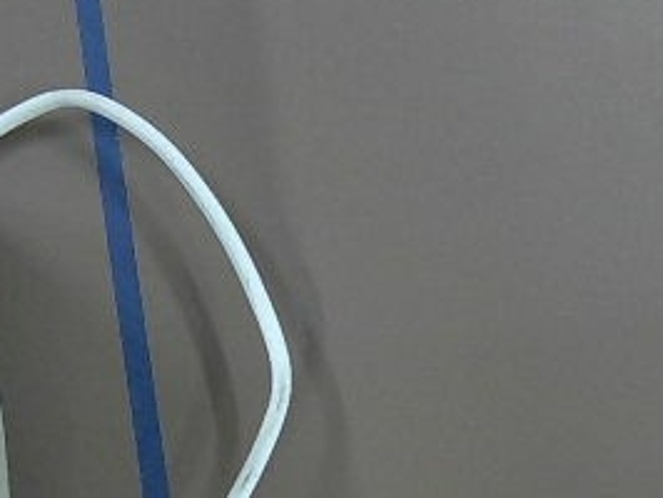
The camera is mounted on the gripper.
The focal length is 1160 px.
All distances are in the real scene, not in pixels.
dist point (128, 153) to point (88, 237)? Tell me briefly. Answer: Around 3.8 centimeters.
I'd like the distance from the camera to point (88, 237). Tell me briefly. Answer: Estimated at 45.6 centimeters.
Give the depth of point (235, 322) relative to the camera. Answer in a sentence. Answer: Point (235, 322) sits about 45.4 centimeters away.
